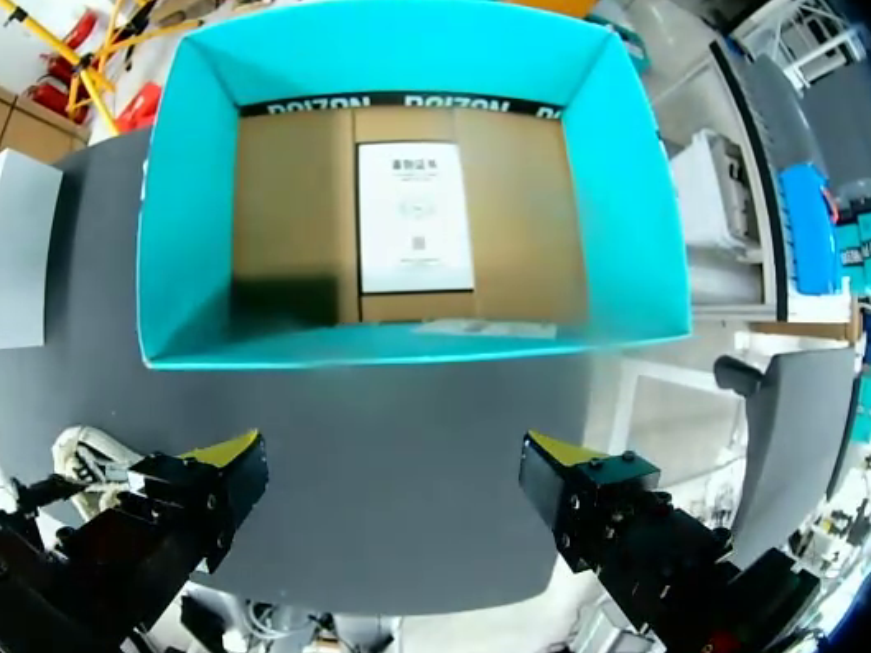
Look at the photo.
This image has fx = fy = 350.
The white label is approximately 0.11 m in width.
